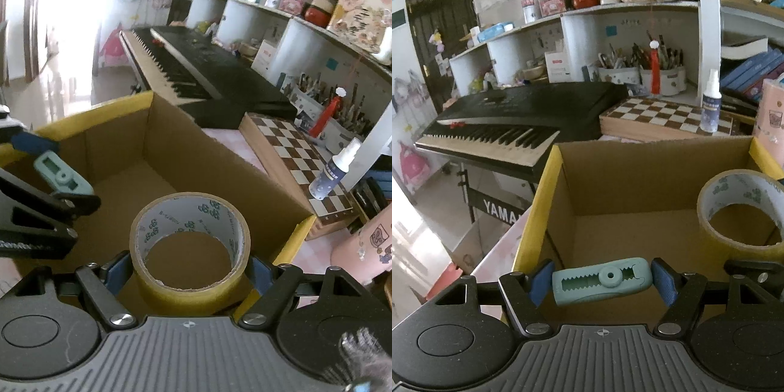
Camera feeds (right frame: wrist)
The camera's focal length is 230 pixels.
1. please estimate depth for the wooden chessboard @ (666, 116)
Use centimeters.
42.0
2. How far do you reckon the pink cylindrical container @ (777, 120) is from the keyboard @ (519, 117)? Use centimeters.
59.5
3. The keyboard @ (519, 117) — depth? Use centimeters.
56.7
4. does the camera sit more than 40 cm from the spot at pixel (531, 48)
Yes.
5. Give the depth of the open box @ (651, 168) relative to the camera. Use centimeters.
24.9
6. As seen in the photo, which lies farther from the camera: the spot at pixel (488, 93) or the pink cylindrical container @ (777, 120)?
spot at pixel (488, 93)
